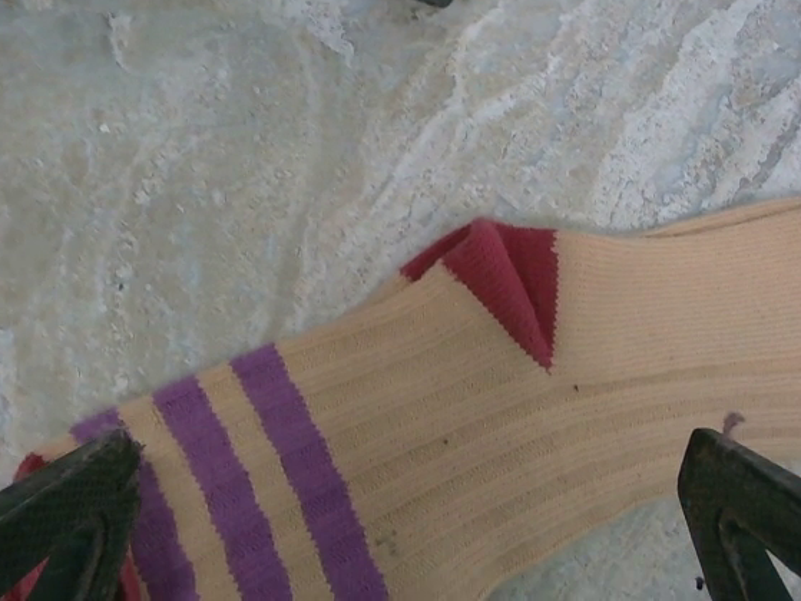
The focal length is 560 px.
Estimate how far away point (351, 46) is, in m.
0.21
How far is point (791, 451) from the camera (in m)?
0.17
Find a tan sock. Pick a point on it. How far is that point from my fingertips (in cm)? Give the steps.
Where the fingertips would meet: pixel (410, 462), depth ≈ 9.5 cm
Tan sock: pixel (536, 387), depth ≈ 16.0 cm
Forward = object depth - fingertip depth = 16.0 - 9.5 = 6.5 cm
Right of the fingertips ≈ 3.7 cm
Down from the fingertips ≈ 0.2 cm
Straight-line distance = √(forward² + right² + down²) = √(6.5² + 3.7² + 0.2²) = 7.5 cm
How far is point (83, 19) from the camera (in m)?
0.20
